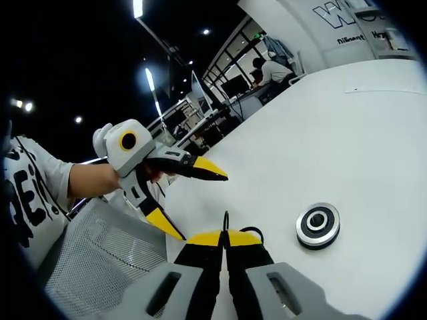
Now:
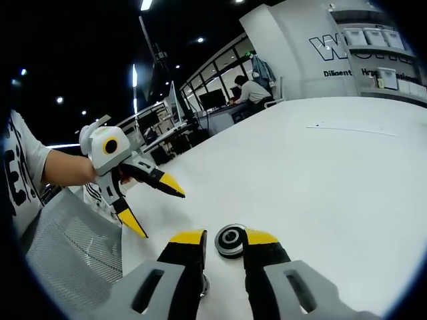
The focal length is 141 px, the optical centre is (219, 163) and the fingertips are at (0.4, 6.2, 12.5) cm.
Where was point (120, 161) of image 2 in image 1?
[143, 156]
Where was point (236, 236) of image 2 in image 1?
[324, 219]
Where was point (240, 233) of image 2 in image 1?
[328, 216]
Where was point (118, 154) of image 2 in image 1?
[139, 148]
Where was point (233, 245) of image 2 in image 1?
[321, 231]
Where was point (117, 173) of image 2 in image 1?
[144, 171]
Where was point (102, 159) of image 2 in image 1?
[121, 157]
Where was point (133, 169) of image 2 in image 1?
[159, 161]
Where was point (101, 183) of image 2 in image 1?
[124, 185]
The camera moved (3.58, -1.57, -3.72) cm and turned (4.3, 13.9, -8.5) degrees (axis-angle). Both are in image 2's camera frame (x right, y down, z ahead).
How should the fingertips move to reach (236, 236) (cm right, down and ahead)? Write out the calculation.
Match in image 1: (324, 219)
Lens distortion: too large to triangulate
Depth: about 13.9 cm
Right of the camera: about 1.8 cm
Down from the camera: about 7.9 cm
Offset = (right, down, depth) - fingertips = (1.8, 7.9, 13.9) - (0.4, 6.2, 12.5) = (1.4, 1.7, 1.4) cm
Between the fingers? maybe
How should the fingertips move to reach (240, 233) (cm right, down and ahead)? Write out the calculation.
Match in image 1: (328, 216)
Lens distortion: too large to triangulate
Depth: about 14.0 cm
Right of the camera: about 2.3 cm
Down from the camera: about 7.6 cm
Offset = (right, down, depth) - fingertips = (2.3, 7.6, 14.0) - (0.4, 6.2, 12.5) = (1.9, 1.4, 1.5) cm
Between the fingers? maybe
